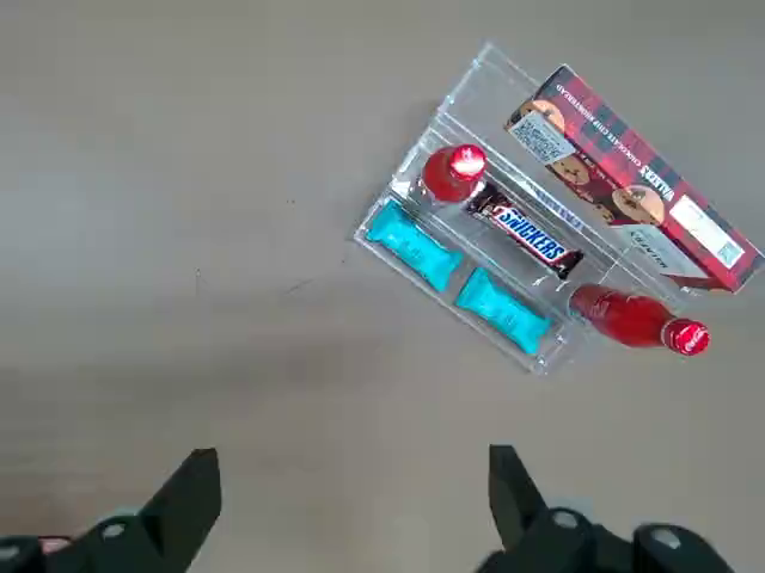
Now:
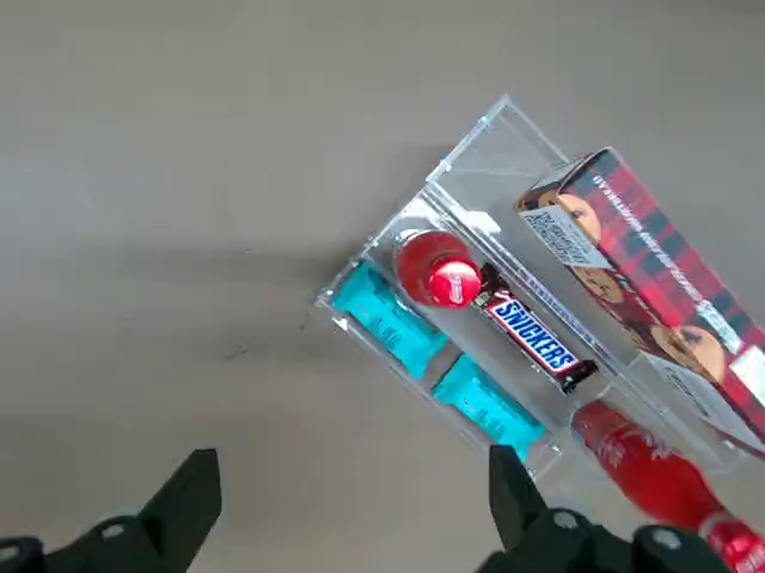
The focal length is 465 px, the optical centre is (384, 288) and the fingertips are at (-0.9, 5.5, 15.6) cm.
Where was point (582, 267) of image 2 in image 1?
[558, 161]
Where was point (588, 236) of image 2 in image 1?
[557, 129]
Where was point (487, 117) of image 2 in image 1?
[477, 59]
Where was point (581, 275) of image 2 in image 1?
[559, 169]
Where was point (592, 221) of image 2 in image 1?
[558, 117]
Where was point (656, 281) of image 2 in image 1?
[609, 155]
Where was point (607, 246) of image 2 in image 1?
[571, 133]
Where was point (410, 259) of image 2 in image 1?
[431, 174]
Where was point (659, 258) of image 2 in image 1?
[608, 138]
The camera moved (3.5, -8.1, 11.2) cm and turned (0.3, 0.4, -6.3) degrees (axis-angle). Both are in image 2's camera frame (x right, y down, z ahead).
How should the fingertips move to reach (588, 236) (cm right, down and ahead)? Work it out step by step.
In image 1: (557, 129)
Lens distortion: small
Corrected for the turn = (557, 129) rotated by (-0.3, -0.4, 6.3) degrees = (569, 152)
Shift in y = 152 - 236 = -84 px
Pixels from centre = 152 - 288 = -136 px
Depth = (focal length · move down - pixels from centre · move ahead) / shift = (465 · (-8.1) - (-136) · 11.2) / (-84) = (-3766.5 - (-1523.2)) / (-84) = -2243.3 / (-84) = 26.7 cm
Right of the camera = (x - centre x) · depth / focal length = (588 - 384) · 26.7 / 465 = 11.7 cm
Down from the camera = (y - centre y) · depth / focal length = (236 - 288) · 26.7 / 465 = -3.0 cm
Offset = (right, down, depth) - fingertips = (11.7, -3.0, 26.7) - (-0.9, 5.5, 15.6) = (12.6, -8.5, 11.1) cm
If I closed now, would that point be between the fingertips? no
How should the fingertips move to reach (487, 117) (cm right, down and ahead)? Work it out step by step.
In image 1: (477, 59)
Lens distortion: small
Corrected for the turn = (477, 59) rotated by (-0.3, -0.4, 6.3) degrees = (498, 74)
Shift in y = 74 - 117 = -43 px
Pixels from centre = 74 - 288 = -214 px
Depth = (focal length · move down - pixels from centre · move ahead) / shift = (465 · (-8.1) - (-214) · 11.2) / (-43) = (-3766.5 - (-2396.8)) / (-43) = -1369.7 / (-43) = 31.9 cm
Right of the camera = (x - centre x) · depth / focal length = (487 - 384) · 31.9 / 465 = 7.1 cm
Down from the camera = (y - centre y) · depth / focal length = (117 - 288) · 31.9 / 465 = -11.7 cm
Offset = (right, down, depth) - fingertips = (7.1, -11.7, 31.9) - (-0.9, 5.5, 15.6) = (8.0, -17.2, 16.3) cm
If I closed now, would that point be between the fingertips? no
